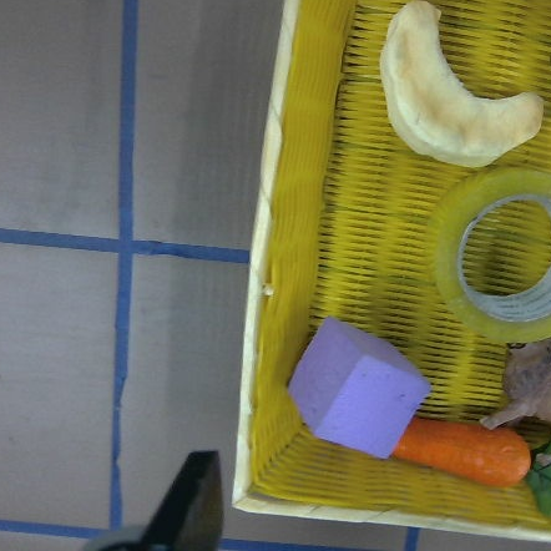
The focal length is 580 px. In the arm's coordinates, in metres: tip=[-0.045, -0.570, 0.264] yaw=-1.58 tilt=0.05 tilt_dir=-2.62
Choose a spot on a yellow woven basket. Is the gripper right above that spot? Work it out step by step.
Yellow woven basket: pixel (340, 251)
Going straight down, the gripper lands at: (361, 283)
Error right in the picture ≈ -0.014 m
Error up in the picture ≈ 0.024 m
Picture right, in the arm's axes = (cos(yaw), sin(yaw)) = (cos(-1.58), sin(-1.58)) = (-0.009, -1.000)
Picture up, in the arm's axes = (-sin(yaw), cos(yaw)) = (1.000, -0.009)
Move = error right * picture right + error up * picture up = -0.014 * (-0.009, -1.000) + 0.024 * (1.000, -0.009) = (0.024, 0.014) m
Target = tip + move = (-0.045, -0.570) + (0.024, 0.014) = (-0.021, -0.556) m
Distance to move = sqrt(0.024^2 + 0.014^2) = 0.028 m
Lined up (within 0.02 m)? 0.028 >= 0.02, so no
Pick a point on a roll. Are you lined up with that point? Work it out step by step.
Roll: pixel (537, 313)
Going straight down, the gripper lands at: (361, 283)
Error right in the picture ≈ 0.113 m
Error up in the picture ≈ -0.016 m
Picture right, in the arm's axes = (cos(yaw), sin(yaw)) = (cos(-1.58), sin(-1.58)) = (-0.009, -1.000)
Picture up, in the arm's axes = (-sin(yaw), cos(yaw)) = (1.000, -0.009)
Move = error right * picture right + error up * picture up = 0.113 * (-0.009, -1.000) + (-0.016) * (1.000, -0.009) = (-0.017, -0.113) m
Target = tip + move = (-0.045, -0.570) + (-0.017, -0.113) = (-0.062, -0.683) m
Distance to move = sqrt((-0.017)^2 + (-0.113)^2) = 0.114 m
Lined up (within 0.02 m)? 0.114 >= 0.02, so no
